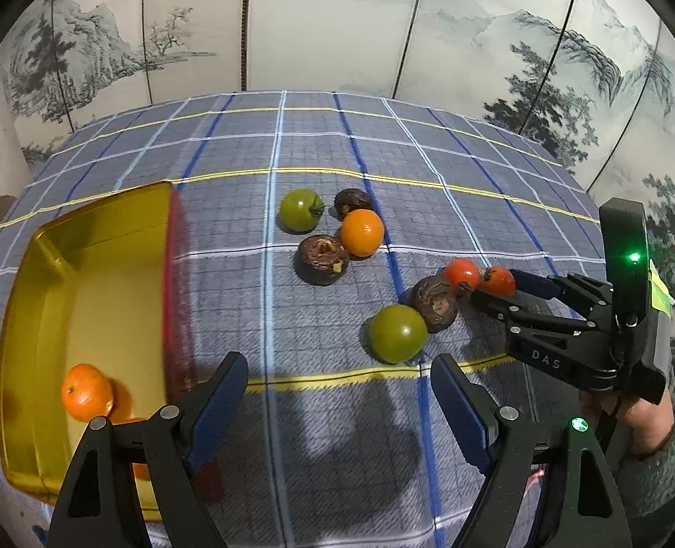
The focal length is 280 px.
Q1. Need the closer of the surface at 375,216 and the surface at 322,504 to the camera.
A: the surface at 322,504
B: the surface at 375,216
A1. A

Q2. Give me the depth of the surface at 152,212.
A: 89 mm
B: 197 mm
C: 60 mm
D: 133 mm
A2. B

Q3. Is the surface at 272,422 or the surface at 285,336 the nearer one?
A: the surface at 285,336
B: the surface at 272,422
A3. B

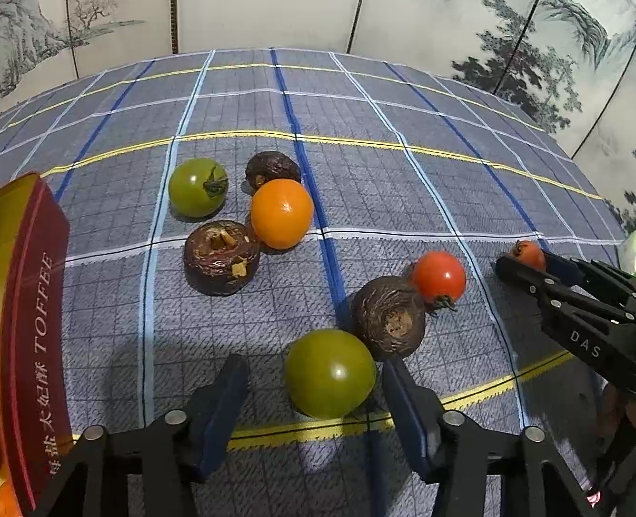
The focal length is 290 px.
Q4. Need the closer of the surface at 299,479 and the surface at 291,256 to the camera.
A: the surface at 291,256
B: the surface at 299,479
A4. B

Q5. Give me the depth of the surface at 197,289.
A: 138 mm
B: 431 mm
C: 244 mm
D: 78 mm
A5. A

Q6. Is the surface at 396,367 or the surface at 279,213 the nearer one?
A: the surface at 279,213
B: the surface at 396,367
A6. B

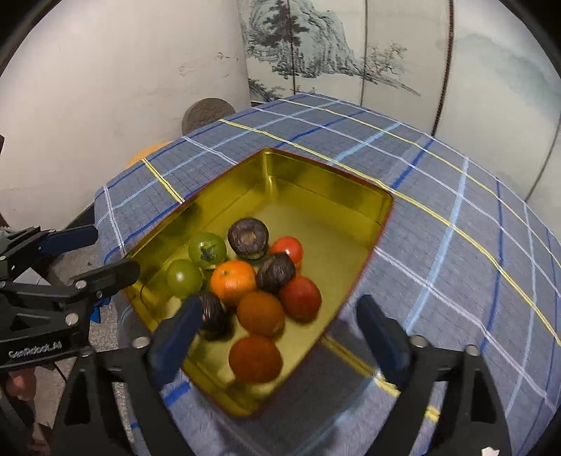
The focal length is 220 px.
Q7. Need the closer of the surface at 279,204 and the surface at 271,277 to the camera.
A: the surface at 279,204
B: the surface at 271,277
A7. B

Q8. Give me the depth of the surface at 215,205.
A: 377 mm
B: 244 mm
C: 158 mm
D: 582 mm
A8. B

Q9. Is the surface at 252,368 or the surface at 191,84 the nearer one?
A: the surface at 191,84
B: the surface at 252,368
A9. B

